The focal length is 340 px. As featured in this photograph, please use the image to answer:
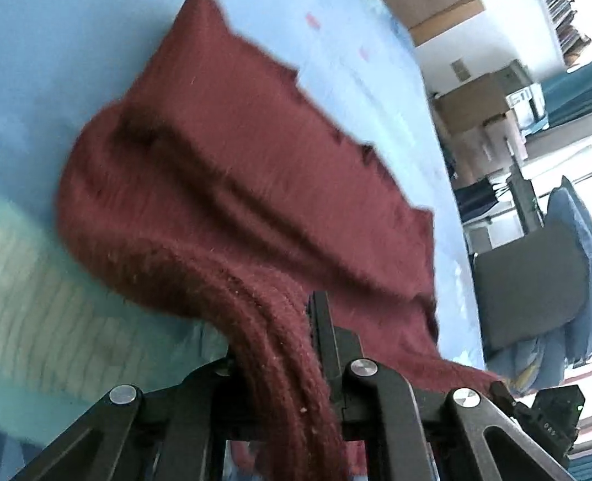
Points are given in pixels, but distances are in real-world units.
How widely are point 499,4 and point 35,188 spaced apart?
7.739 feet

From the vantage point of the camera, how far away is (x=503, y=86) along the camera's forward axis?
5.872ft

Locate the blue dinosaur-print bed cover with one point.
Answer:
(13,6)

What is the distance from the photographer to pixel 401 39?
151.5cm

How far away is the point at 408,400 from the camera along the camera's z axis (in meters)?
0.07

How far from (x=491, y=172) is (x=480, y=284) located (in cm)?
124.8

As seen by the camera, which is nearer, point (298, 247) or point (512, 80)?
point (298, 247)

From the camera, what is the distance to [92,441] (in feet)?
0.18

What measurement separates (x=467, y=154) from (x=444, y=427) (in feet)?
7.94

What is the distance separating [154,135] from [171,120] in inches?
0.58

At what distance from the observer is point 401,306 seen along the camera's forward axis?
0.38 meters

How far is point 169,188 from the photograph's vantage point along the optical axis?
20.6 centimetres

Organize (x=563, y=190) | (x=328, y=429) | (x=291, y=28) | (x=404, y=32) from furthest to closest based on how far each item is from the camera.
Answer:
(x=404, y=32) > (x=563, y=190) > (x=291, y=28) > (x=328, y=429)

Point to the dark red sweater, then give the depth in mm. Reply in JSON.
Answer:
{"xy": [245, 182], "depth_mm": 238}

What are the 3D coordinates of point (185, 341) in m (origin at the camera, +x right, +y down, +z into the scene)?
(-0.071, 0.066, 0.205)

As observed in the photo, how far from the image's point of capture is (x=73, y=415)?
13.9 centimetres

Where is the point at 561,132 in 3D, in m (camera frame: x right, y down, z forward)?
(1.952, -0.734, 1.825)

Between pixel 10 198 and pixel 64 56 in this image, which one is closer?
pixel 10 198

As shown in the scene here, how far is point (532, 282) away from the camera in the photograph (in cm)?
111.4
